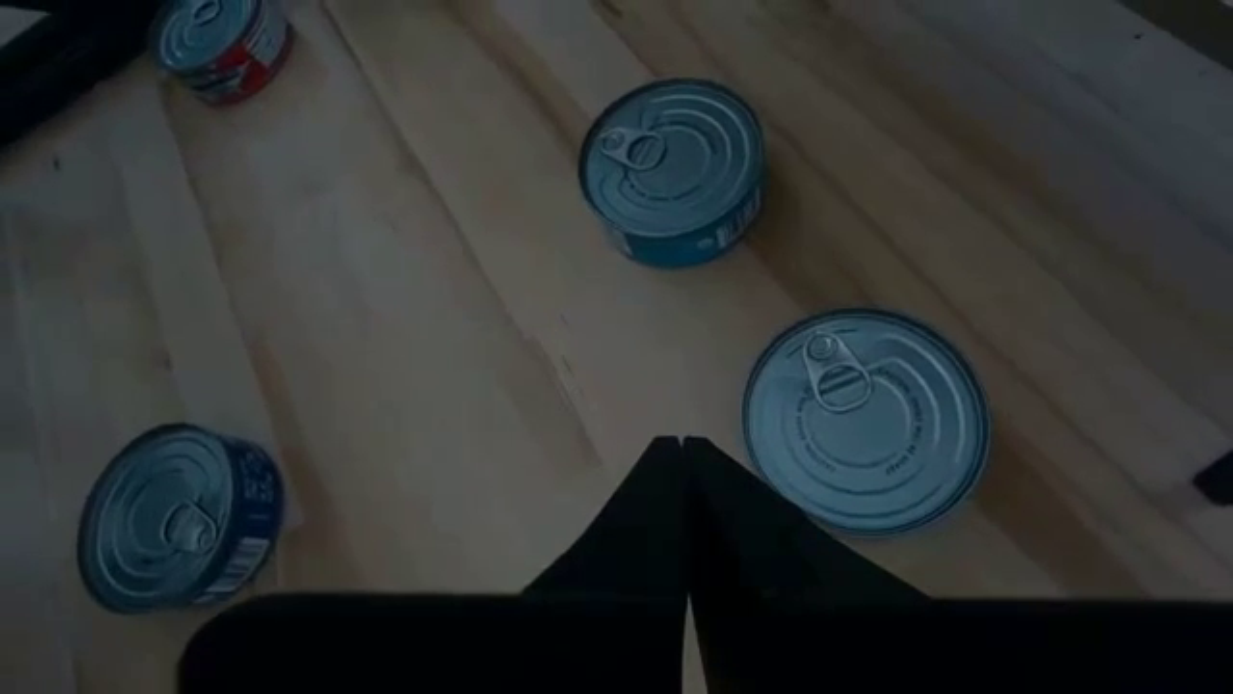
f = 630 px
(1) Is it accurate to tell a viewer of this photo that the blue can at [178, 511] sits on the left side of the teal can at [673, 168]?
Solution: yes
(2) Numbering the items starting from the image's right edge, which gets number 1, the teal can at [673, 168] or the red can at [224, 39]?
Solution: the teal can
